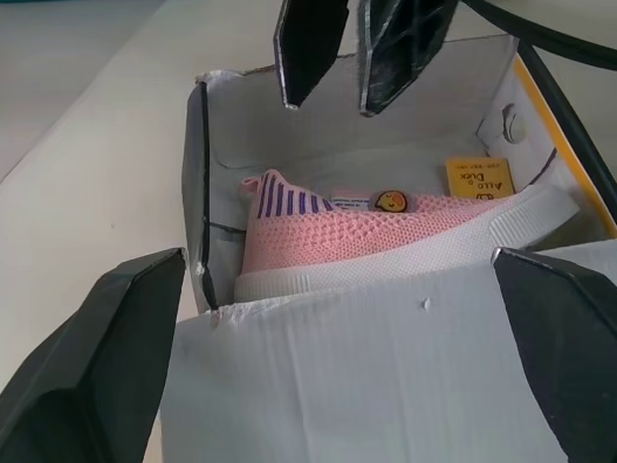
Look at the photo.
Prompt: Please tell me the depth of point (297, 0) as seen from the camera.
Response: 15.3 cm

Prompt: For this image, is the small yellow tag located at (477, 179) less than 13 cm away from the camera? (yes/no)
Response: No

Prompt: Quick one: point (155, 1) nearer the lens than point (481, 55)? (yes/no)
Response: No

